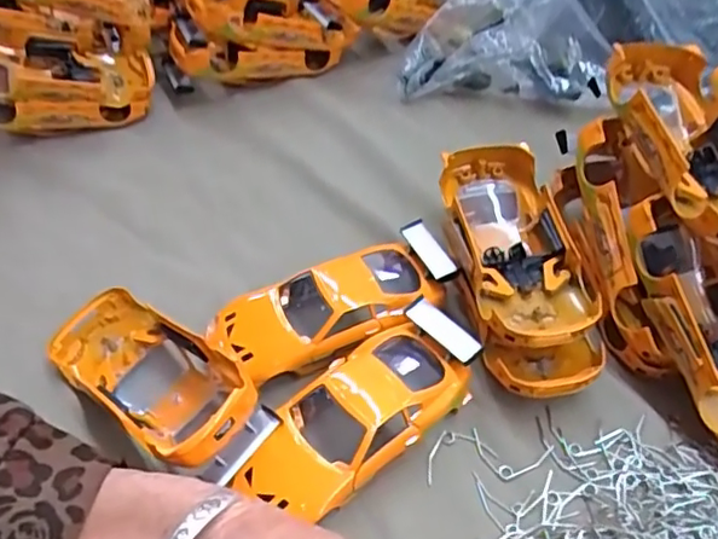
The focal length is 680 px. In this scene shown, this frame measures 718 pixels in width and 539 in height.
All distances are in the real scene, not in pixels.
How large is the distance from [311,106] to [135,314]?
0.720 ft

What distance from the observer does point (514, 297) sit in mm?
340

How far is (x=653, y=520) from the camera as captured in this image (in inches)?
11.58

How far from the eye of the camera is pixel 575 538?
0.956 feet

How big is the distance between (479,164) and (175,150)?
0.731 feet

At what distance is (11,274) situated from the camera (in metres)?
0.406

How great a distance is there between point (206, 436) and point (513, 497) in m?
0.141

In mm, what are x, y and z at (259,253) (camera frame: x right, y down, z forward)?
(-61, -10, 414)

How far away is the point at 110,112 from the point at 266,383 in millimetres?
260

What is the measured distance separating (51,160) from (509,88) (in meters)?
0.335

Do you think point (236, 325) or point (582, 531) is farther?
point (236, 325)

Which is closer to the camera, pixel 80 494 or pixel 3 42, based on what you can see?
pixel 80 494

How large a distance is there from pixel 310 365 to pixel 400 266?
8.5cm

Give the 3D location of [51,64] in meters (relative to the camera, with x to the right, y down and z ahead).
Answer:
(-0.222, -0.148, 0.491)

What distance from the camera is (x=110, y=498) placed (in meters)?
0.265

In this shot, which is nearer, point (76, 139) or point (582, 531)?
point (582, 531)

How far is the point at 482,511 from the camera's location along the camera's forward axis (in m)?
0.303

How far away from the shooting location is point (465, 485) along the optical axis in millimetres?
313

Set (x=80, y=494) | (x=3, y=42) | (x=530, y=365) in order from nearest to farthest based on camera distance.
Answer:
(x=80, y=494)
(x=530, y=365)
(x=3, y=42)

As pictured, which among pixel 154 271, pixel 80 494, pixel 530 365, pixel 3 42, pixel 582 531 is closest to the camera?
pixel 80 494

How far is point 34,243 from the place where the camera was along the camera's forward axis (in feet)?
1.392

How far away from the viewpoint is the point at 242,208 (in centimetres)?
43.2

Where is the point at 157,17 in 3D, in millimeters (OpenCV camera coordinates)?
(-153, -191, 515)
